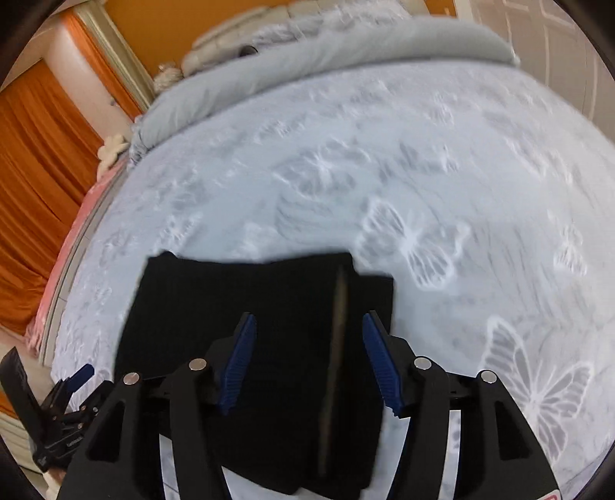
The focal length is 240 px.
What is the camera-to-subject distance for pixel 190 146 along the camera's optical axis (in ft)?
2.10

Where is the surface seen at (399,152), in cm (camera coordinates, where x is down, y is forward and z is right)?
(-14.7, 29.0, 12.6)

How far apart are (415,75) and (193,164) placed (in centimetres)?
63.3

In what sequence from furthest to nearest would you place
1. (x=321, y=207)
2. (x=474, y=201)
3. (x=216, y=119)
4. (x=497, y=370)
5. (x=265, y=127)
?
(x=216, y=119) > (x=265, y=127) > (x=321, y=207) > (x=474, y=201) > (x=497, y=370)

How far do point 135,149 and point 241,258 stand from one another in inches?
45.94

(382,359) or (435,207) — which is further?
(435,207)

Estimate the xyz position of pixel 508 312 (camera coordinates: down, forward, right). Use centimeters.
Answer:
(4.6, 14.7, 17.1)

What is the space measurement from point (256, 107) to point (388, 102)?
0.43 m

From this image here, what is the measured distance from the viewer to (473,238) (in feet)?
0.63

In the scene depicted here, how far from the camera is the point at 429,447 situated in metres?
0.04

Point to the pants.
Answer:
(268, 307)

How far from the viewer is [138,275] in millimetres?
361

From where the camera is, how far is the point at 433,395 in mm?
59

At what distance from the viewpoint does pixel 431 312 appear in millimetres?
177

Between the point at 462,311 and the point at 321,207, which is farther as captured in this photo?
the point at 321,207

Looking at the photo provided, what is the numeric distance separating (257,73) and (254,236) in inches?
29.98

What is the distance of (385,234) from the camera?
9.10 inches

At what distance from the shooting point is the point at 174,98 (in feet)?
2.66
